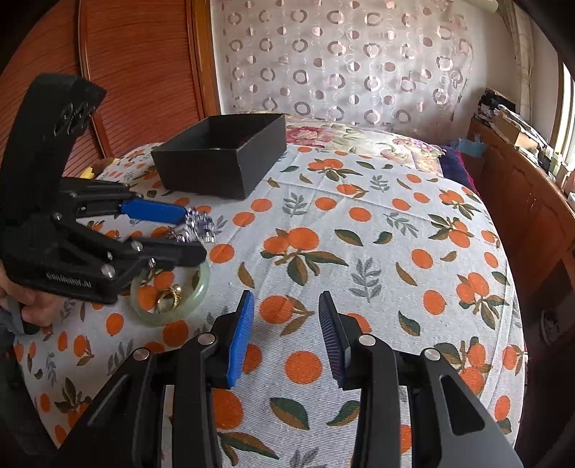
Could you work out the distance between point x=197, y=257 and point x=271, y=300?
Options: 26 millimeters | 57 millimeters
57 millimeters
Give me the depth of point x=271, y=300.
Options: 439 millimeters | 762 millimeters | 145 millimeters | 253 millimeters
145 millimeters
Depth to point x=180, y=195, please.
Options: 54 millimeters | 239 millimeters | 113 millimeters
239 millimeters
